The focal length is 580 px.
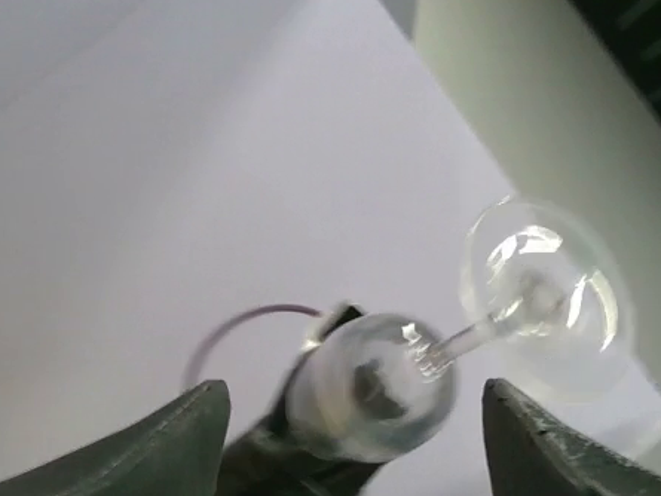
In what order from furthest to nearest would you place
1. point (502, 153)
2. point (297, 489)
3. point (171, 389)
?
point (502, 153)
point (171, 389)
point (297, 489)

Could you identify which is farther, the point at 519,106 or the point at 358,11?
the point at 519,106

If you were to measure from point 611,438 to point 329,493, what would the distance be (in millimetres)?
741

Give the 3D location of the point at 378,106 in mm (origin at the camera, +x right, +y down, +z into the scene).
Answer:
(75, -218, 908)

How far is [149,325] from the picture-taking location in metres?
0.878

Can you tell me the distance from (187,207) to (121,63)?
9.38 inches

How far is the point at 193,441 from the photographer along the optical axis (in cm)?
11.8

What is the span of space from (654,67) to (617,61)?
15.4 cm

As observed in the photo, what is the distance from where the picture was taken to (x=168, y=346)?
875 millimetres

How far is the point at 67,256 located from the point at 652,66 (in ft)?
7.168

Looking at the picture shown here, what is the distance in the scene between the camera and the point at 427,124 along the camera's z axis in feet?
2.969

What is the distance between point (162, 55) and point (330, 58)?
0.252 metres

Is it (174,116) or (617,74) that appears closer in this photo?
(174,116)

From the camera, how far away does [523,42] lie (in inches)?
87.52

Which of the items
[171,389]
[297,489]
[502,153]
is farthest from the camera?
[502,153]

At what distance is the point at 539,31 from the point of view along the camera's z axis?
2.237 meters

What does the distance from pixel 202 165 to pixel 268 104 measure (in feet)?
0.444

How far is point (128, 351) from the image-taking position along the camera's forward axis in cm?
87.5

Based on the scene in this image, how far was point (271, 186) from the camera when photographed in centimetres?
89.6

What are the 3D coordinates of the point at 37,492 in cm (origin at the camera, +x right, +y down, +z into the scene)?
(-3.9, 3.2, 7.7)

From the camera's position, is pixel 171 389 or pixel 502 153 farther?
pixel 502 153

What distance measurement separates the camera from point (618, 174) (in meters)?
2.182

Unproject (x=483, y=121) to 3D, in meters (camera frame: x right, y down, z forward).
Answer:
(0.572, -0.473, 2.153)
